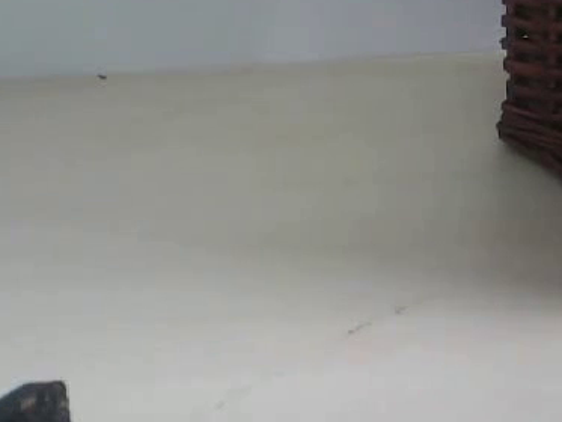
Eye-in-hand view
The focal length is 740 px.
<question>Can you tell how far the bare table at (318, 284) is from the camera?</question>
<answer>413 millimeters</answer>
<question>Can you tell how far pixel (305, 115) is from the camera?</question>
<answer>587 millimeters</answer>
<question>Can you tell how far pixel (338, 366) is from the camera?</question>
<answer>358 millimeters</answer>
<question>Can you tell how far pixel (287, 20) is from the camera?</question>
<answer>652 millimeters</answer>
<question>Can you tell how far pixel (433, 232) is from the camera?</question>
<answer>438 millimeters</answer>
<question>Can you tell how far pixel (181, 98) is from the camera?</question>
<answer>640 millimeters</answer>
